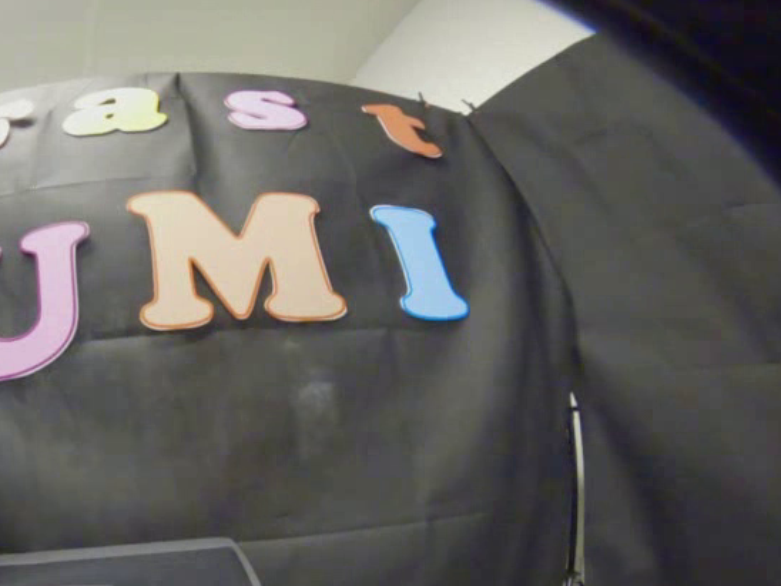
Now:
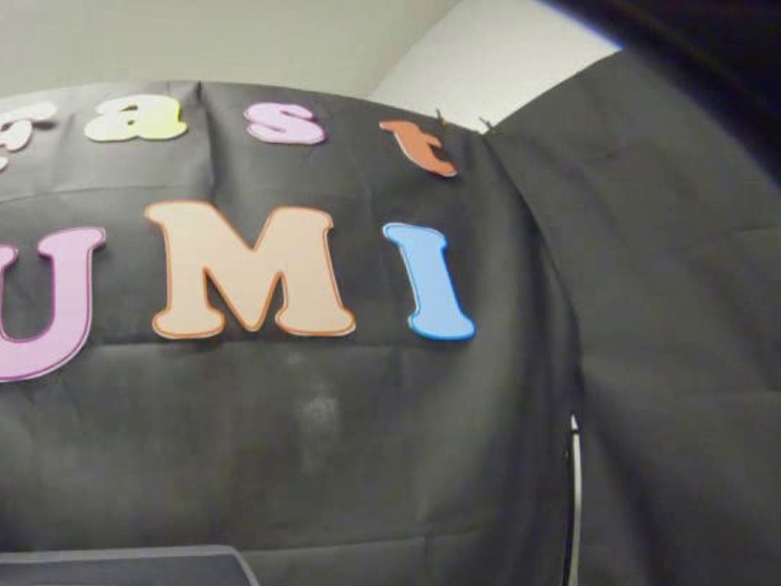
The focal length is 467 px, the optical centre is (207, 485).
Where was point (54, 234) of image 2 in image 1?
[37, 231]
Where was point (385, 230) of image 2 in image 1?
[372, 212]
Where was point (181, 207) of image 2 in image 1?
[164, 198]
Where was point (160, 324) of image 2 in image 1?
[148, 316]
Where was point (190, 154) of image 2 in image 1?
[170, 145]
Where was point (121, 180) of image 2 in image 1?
[102, 173]
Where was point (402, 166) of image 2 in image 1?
[387, 148]
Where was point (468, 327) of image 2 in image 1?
[461, 307]
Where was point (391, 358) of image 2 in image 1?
[384, 341]
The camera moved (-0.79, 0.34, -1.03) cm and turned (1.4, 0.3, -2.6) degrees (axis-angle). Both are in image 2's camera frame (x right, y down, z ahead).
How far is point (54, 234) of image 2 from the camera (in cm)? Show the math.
In image 1: (37, 231)
Lens distortion: too large to triangulate
Estimated depth ≈ 65.7 cm
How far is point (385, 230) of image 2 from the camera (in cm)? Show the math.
In image 1: (372, 212)
Lens distortion: too large to triangulate
Estimated depth ≈ 69.2 cm
